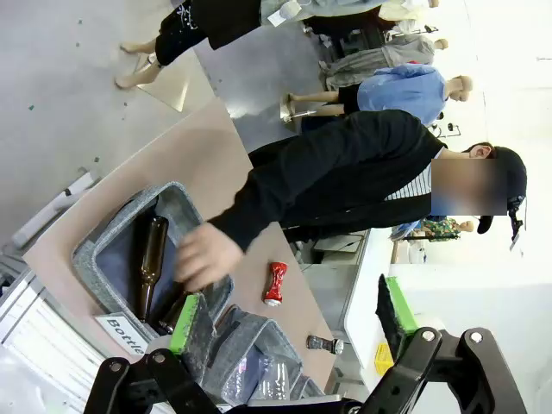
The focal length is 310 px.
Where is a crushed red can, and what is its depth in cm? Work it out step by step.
Location: (272, 297)
Opposite edges: (272, 306), (278, 262)
Size in the image = √((278 − 272)² + (306 − 262)²) = 44 px
True size ≈ 12.7 cm
Depth = focal length × true size ÷ size in the image = 310 × 12.7 ÷ 44 = 89.5 cm
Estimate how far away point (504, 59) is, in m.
3.591
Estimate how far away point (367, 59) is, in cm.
325.3
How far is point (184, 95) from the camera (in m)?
1.739
